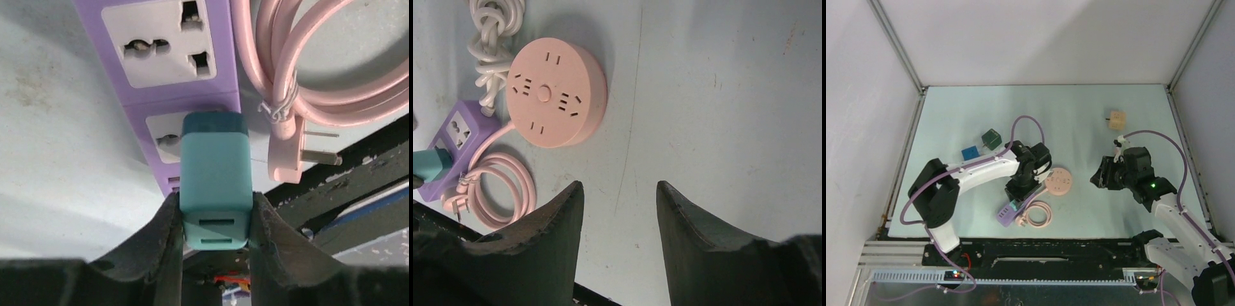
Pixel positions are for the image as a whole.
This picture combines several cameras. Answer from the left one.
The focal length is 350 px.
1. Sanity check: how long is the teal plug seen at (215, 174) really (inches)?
2 in
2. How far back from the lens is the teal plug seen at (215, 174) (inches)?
5 in
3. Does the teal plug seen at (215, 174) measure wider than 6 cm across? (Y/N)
N
